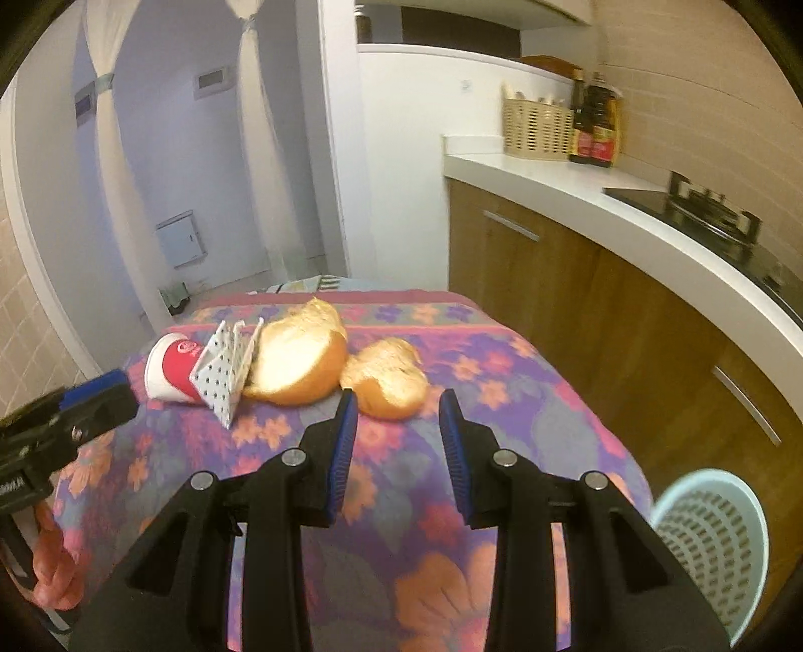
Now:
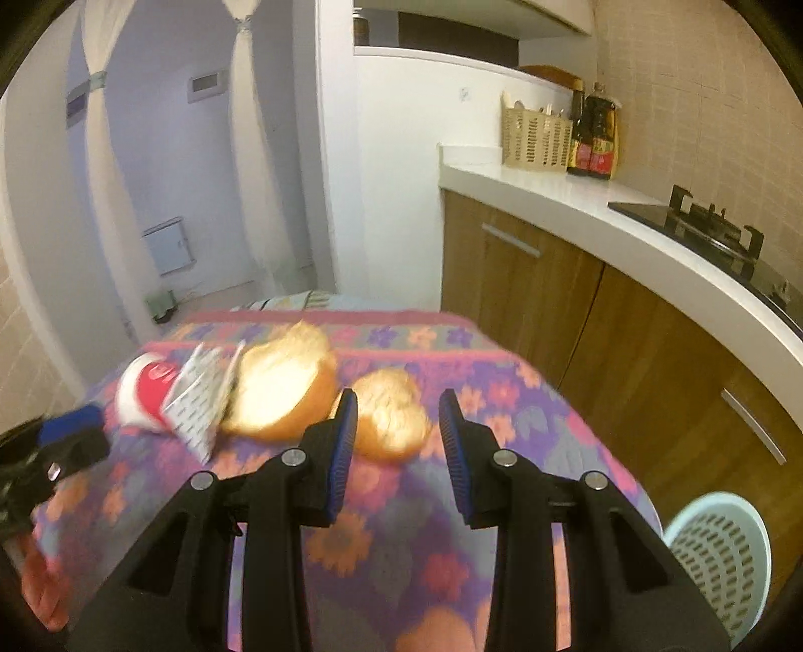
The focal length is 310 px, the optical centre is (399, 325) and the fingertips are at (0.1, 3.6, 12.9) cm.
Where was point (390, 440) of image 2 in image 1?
[393, 399]
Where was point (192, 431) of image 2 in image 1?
[215, 398]
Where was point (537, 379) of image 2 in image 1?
[532, 351]
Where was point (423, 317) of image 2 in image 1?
[426, 296]
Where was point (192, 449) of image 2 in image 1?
[215, 414]
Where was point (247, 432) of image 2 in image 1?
[266, 397]
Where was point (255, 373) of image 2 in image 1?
[273, 346]
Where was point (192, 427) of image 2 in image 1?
[215, 395]
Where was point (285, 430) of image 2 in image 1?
[300, 394]
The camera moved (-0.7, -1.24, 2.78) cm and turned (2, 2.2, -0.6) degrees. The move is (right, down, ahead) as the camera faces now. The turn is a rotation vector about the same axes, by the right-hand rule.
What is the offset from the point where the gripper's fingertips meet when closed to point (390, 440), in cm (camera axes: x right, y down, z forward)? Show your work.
Match in image 1: (393, 399)
Lens distortion: too large to triangulate
Depth by eye ≈ 17.8 cm
Right of the camera ≈ -0.6 cm
Down from the camera ≈ 6.9 cm
From the fingertips = (right, down, depth) − fingertips = (-0.6, 6.9, 17.8) − (0.1, 3.6, 12.9) = (-0.7, 3.3, 4.9) cm
Would closing now pinch that exact spot? no
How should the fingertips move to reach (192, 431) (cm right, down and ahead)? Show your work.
Match in image 1: (215, 398)
Lens distortion: too large to triangulate
Depth by eye ≈ 17.7 cm
Right of the camera ≈ -14.9 cm
Down from the camera ≈ 7.6 cm
From the fingertips = (right, down, depth) − fingertips = (-14.9, 7.6, 17.7) − (0.1, 3.6, 12.9) = (-15.0, 4.0, 4.8) cm
Would closing now pinch that exact spot? no
